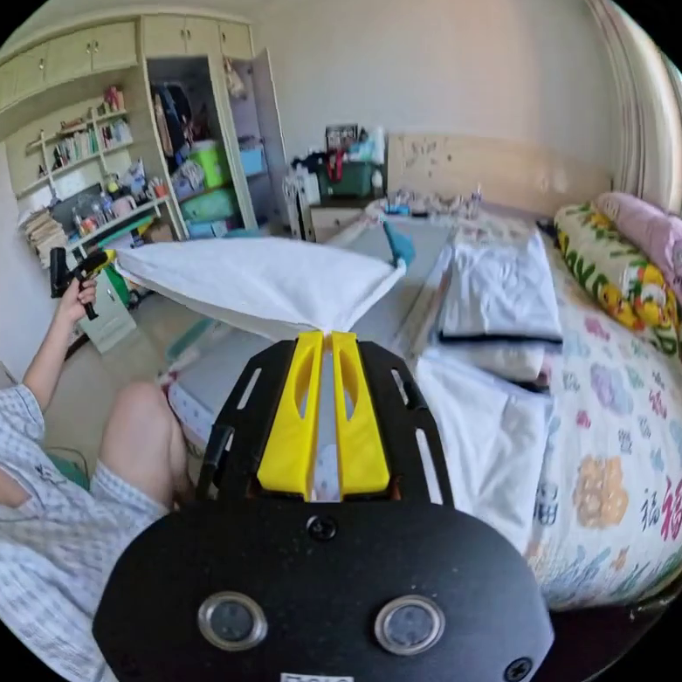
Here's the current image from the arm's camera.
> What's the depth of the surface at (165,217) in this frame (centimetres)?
roughly 217.5 centimetres
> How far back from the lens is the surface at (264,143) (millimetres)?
roughly 2662 millimetres
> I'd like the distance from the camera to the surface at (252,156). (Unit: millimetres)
roughly 2643 millimetres
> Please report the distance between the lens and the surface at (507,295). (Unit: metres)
roughly 0.576 metres
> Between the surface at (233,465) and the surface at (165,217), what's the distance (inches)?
roughly 126.8 inches
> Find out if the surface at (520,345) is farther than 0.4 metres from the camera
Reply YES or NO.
YES
